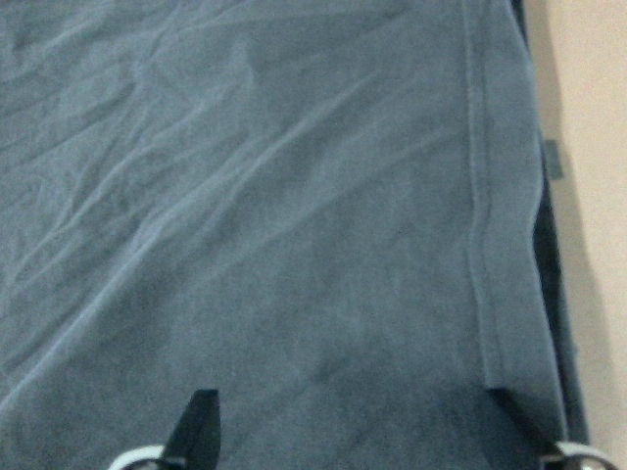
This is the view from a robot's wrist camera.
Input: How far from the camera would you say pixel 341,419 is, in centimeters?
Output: Roughly 16.4 cm.
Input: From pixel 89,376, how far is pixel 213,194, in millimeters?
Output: It's about 98 mm.
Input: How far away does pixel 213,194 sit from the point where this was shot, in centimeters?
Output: Roughly 21.3 cm from the viewpoint.
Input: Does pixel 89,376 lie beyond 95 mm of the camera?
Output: Yes
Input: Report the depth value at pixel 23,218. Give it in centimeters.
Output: Roughly 25.7 cm.
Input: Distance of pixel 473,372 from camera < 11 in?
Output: Yes
